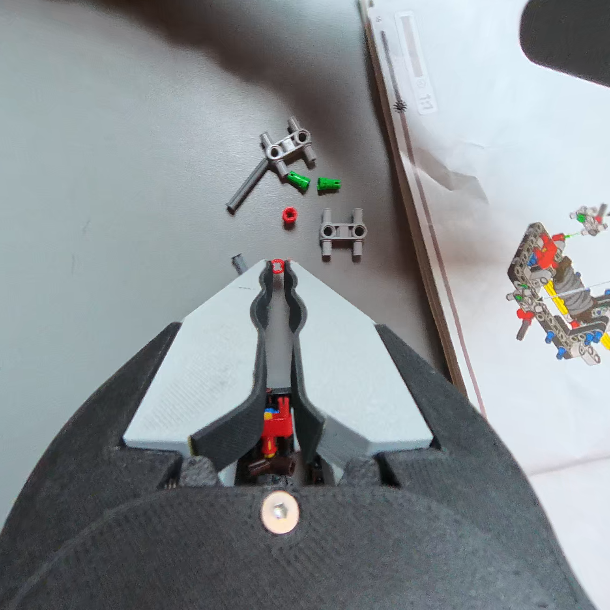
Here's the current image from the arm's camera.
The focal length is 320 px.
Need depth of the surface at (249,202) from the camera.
0.164 metres
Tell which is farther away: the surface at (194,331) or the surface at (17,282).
the surface at (17,282)
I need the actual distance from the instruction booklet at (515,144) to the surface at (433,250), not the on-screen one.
0.072 metres
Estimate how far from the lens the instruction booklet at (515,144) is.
0.173 metres
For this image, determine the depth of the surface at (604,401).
0.176 metres
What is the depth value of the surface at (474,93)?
0.170 metres
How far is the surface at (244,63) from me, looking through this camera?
0.159 metres
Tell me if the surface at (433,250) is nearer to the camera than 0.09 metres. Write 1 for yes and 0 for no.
0
